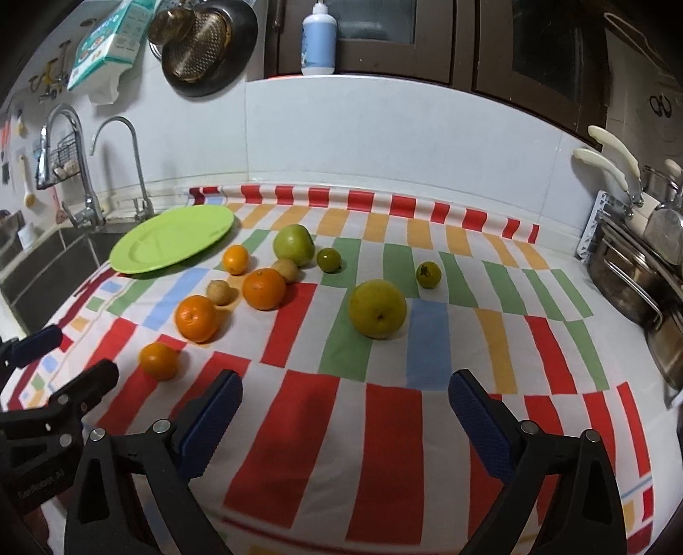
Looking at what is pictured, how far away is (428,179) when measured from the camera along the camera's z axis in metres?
0.42

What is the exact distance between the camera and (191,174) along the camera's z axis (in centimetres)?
47.1

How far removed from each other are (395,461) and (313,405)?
0.229 feet

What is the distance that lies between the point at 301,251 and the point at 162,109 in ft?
1.70

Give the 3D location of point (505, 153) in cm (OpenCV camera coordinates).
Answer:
(28.6, -25.0, 35.6)

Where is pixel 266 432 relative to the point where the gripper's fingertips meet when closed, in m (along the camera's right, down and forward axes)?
(-0.054, 0.058, 0.025)

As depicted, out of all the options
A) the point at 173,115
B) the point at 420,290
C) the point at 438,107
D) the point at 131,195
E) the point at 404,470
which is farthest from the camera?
the point at 131,195

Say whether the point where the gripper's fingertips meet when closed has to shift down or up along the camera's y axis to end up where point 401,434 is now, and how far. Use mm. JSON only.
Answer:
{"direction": "down", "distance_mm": 60}

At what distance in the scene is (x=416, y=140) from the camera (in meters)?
0.38

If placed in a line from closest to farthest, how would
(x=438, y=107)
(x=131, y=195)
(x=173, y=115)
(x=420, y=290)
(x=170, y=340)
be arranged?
1. (x=170, y=340)
2. (x=420, y=290)
3. (x=438, y=107)
4. (x=173, y=115)
5. (x=131, y=195)

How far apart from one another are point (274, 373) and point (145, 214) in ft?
1.61

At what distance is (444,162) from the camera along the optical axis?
396mm

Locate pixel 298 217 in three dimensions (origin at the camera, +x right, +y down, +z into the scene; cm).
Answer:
(-7.9, -12.7, 42.4)

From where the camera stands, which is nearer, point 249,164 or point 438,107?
point 438,107

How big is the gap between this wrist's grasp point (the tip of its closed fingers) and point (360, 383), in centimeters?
7.0

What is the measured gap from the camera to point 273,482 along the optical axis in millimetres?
127

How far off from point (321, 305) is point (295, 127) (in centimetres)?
34.3

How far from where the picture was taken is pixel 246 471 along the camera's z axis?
13.0cm

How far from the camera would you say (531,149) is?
1.100 ft

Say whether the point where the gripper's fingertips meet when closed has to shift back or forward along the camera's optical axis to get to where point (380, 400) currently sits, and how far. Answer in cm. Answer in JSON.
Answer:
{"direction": "forward", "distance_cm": 5.1}

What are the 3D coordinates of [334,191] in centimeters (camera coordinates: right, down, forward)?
(-1.9, -17.9, 43.7)

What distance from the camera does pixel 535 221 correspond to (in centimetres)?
41.3

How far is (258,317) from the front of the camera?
0.785 ft

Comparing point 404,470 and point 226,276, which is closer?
point 404,470

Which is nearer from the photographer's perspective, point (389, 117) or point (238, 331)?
point (238, 331)

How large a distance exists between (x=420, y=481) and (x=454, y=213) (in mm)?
421
